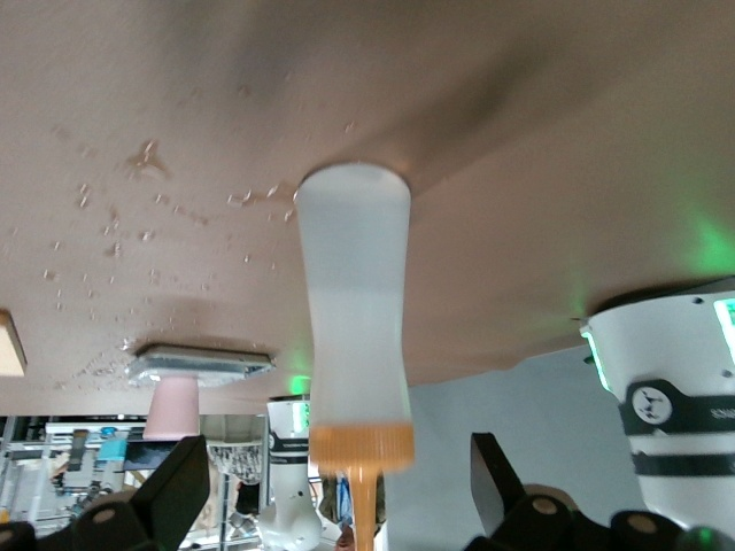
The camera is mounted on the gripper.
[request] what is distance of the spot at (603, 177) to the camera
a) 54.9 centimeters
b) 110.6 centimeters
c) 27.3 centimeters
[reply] c
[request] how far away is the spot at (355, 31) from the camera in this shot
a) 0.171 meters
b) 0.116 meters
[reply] a
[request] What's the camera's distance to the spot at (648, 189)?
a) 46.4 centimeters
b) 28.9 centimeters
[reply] b
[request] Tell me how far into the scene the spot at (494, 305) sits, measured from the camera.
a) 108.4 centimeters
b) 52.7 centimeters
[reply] b
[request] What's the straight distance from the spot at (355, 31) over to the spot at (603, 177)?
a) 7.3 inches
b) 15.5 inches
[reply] a
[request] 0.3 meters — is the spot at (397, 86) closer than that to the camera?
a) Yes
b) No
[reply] a
